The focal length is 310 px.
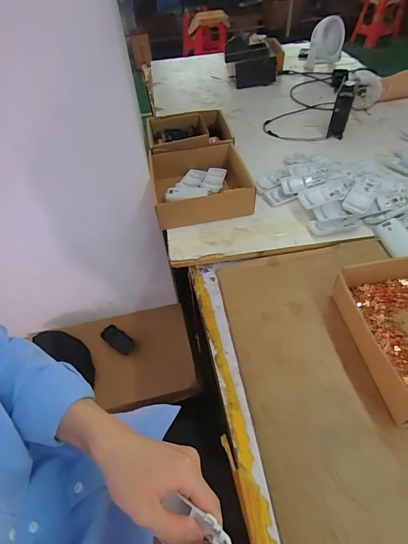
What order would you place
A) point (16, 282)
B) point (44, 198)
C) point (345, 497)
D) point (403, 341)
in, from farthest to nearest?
point (16, 282) → point (44, 198) → point (403, 341) → point (345, 497)

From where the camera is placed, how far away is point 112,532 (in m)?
0.376

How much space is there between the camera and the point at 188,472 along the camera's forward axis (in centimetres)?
29.5

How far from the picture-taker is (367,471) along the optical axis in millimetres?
378

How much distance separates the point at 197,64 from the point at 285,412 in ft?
3.769

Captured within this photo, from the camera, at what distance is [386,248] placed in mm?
589

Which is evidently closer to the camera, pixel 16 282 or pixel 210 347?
pixel 210 347

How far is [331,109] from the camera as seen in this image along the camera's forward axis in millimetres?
867

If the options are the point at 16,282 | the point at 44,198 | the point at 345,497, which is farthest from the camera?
the point at 16,282

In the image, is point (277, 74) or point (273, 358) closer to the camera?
point (273, 358)

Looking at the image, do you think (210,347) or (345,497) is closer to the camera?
(345,497)

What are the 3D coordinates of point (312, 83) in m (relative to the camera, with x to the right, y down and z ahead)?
(0.347, -0.603, 0.980)

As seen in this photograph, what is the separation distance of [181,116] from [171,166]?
161 millimetres

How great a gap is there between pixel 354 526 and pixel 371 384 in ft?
0.527

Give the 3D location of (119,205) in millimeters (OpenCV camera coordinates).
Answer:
(-187, -147, 674)

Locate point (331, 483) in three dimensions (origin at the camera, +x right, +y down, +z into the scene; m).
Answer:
(0.146, 0.243, 0.375)

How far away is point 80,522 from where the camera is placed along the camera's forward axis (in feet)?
1.253

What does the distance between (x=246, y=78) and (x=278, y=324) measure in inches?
31.93

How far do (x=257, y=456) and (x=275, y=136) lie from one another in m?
0.735

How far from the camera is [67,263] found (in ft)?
2.561

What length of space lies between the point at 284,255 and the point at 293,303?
103 millimetres

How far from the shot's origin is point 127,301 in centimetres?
91.6

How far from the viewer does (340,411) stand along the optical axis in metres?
0.421
